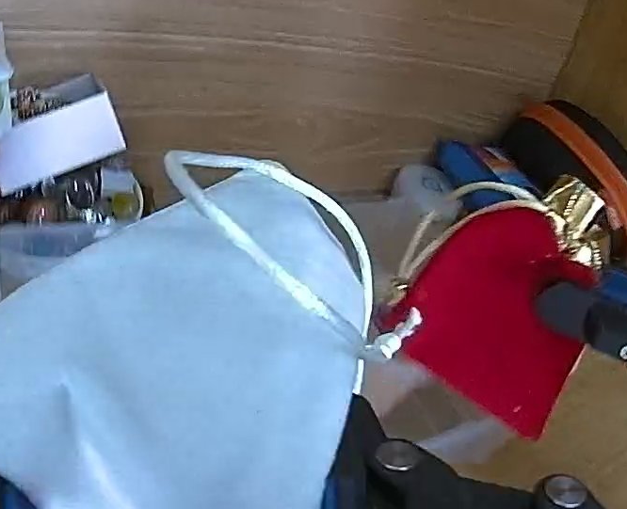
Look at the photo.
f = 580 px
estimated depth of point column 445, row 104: 48.8 centimetres.
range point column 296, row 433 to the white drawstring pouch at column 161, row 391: 2.3 centimetres.
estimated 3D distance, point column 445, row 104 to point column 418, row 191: 7.9 centimetres.
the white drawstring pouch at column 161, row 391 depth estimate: 9.2 centimetres.
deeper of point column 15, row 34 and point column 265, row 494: Point column 15, row 34.
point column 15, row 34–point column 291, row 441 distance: 29.8 centimetres.
